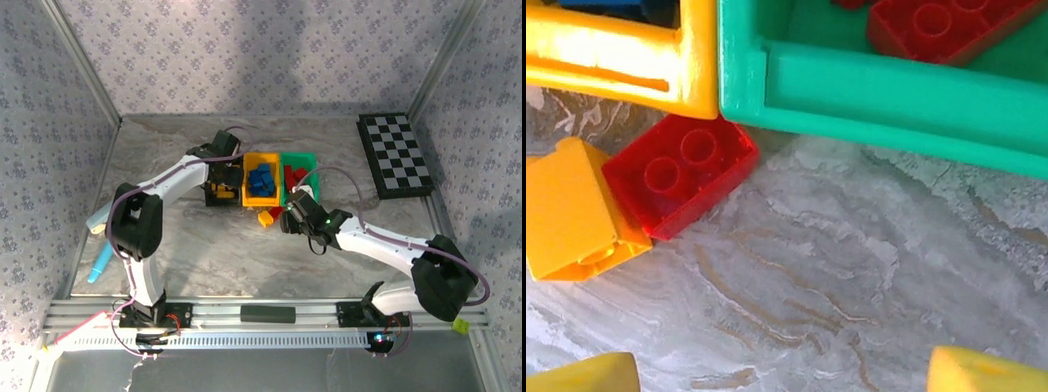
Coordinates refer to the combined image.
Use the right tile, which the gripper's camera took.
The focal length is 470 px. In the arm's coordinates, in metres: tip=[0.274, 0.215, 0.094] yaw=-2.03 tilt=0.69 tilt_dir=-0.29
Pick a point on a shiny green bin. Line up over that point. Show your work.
Shiny green bin: at (910, 104)
Spot straight below the gripper: (812, 344)
Offset right in the picture ≈ 0.034 m
Offset up in the picture ≈ 0.071 m
Picture right, in the arm's axes = (cos(yaw), sin(yaw)) = (cos(-2.03), sin(-2.03)) = (-0.443, -0.896)
Picture up, in the arm's axes = (-sin(yaw), cos(yaw)) = (0.896, -0.443)
Move = offset right × picture right + offset up × picture up = 0.034 × (-0.443, -0.896) + 0.071 × (0.896, -0.443) = (0.049, -0.062) m
Goal = tip + move = (0.274, 0.215) + (0.049, -0.062) = (0.323, 0.153) m
Length of the move = √(0.049² + (-0.062)²) = 0.079 m
Lined up before the move (within 0.02 m)? 0.079 ≥ 0.02, so no
